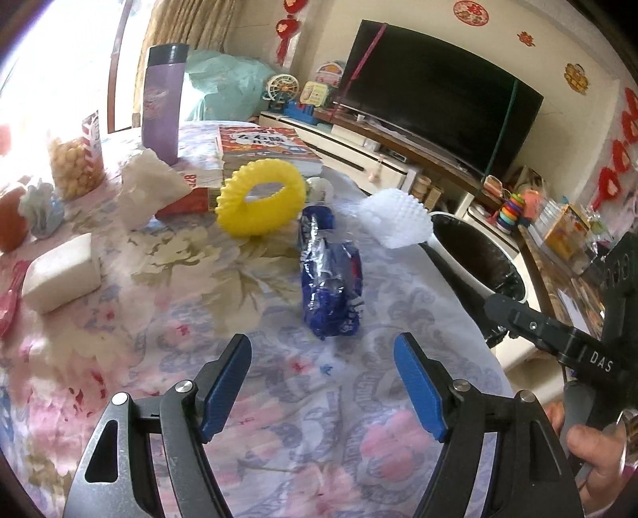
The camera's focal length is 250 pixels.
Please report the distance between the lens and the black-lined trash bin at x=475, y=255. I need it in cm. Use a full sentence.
The camera sees the black-lined trash bin at x=475, y=255 at a depth of 38.6 centimeters.

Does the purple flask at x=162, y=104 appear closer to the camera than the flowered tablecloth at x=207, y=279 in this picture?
No.

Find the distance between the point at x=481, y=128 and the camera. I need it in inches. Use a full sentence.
Measured from the camera, the point at x=481, y=128 is 38.5 inches away.

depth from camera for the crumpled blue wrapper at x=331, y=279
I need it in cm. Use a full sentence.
In camera coordinates, the crumpled blue wrapper at x=331, y=279 has a depth of 15.9 centimeters.

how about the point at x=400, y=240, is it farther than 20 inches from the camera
No.

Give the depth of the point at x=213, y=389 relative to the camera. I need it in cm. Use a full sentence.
The point at x=213, y=389 has a depth from the camera of 7.0 centimeters.

